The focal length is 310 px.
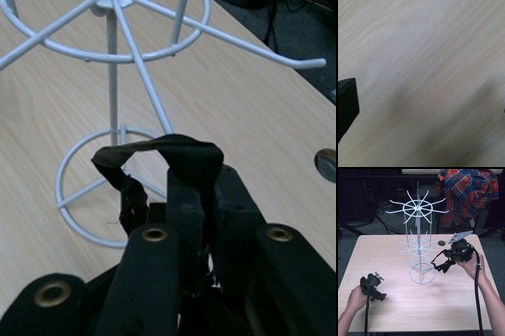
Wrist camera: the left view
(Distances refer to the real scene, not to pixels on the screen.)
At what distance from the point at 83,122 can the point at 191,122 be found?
12.6cm

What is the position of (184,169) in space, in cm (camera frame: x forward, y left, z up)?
(9.3, -0.5, -0.1)

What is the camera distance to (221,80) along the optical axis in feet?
1.334

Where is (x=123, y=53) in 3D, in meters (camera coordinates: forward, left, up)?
(0.406, 0.059, 0.152)

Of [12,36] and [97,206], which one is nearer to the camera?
[97,206]

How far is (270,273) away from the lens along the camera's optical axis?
6.2 cm

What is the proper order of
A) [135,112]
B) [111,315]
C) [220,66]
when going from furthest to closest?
[220,66] > [135,112] > [111,315]

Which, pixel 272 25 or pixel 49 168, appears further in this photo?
pixel 272 25

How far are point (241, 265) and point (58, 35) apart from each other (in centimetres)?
42.1

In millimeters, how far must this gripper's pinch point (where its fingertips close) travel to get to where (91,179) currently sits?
225

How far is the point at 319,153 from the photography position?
0.377m

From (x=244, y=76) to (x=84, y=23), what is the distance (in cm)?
23.5

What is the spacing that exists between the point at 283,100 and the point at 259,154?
0.325ft

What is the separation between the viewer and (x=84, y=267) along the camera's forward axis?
0.277m

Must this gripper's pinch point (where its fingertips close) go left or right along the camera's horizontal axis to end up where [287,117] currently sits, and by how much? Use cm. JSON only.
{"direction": "right", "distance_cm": 14.5}

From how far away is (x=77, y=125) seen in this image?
346mm

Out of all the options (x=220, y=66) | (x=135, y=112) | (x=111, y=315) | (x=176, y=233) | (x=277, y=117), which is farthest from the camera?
(x=220, y=66)

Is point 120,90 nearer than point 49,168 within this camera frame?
No

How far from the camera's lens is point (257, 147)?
36.3 cm

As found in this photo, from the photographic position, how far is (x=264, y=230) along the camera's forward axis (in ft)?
0.243

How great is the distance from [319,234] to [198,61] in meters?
0.268

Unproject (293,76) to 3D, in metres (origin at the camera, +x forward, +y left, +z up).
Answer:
(0.428, -0.178, 0.130)

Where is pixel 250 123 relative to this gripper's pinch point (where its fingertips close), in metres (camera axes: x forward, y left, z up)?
(0.267, -0.092, 0.062)

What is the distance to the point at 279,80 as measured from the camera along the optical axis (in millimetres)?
421

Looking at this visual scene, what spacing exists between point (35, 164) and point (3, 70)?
0.142m

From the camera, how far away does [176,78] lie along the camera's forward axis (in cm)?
39.9

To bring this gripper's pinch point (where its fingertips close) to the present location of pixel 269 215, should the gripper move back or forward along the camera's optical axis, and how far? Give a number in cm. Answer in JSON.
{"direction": "forward", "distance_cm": 21.2}
